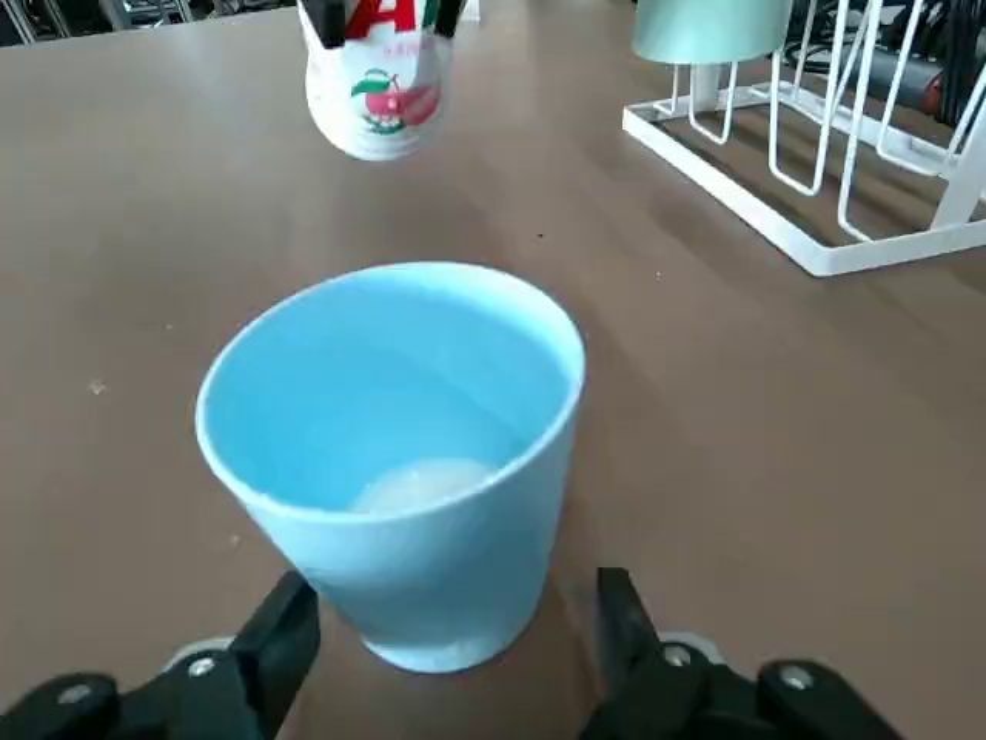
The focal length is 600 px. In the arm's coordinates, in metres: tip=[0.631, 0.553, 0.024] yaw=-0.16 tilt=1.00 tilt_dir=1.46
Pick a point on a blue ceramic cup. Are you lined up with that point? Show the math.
Blue ceramic cup: pixel (393, 461)
Going straight down, the gripper lands at: (469, 613)
Gap right in the picture ≈ -0.020 m
Gap up in the picture ≈ 0.031 m
Picture right, in the arm's axes = (cos(yaw), sin(yaw)) = (cos(-0.16), sin(-0.16)) = (0.987, -0.159)
Picture up, in the arm's axes = (-sin(yaw), cos(yaw)) = (0.159, 0.987)
Move = gap right × picture right + gap up × picture up = -0.020 × (0.987, -0.159) + 0.031 × (0.159, 0.987) = (-0.015, 0.034) m
Goal = tip + move = (0.631, 0.553) + (-0.015, 0.034) = (0.616, 0.587) m
Length of the move = √((-0.015)² + 0.034²) = 0.037 m
Lined up (within 0.02 m)? 0.037 ≥ 0.02, so no
